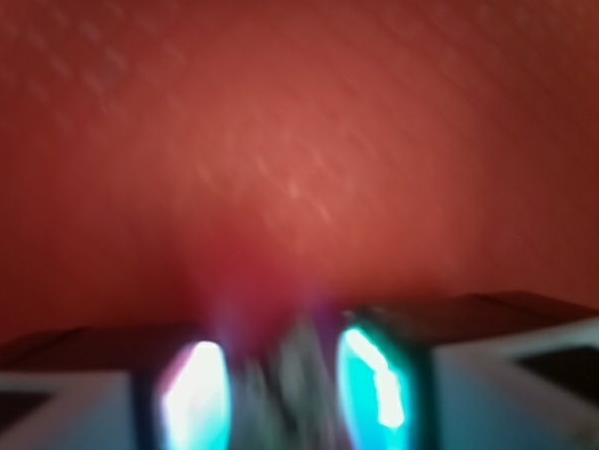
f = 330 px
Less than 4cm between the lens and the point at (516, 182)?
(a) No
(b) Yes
a
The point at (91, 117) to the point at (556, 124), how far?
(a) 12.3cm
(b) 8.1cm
a
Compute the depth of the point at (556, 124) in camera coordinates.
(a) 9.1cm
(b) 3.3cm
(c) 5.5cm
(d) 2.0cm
a
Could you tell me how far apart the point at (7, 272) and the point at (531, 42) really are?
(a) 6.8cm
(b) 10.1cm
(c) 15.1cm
c
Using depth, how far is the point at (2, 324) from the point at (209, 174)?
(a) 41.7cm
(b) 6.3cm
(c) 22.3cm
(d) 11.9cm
b
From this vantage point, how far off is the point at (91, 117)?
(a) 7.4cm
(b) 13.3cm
a
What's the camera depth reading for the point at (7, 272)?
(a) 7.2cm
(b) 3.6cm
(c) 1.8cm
a
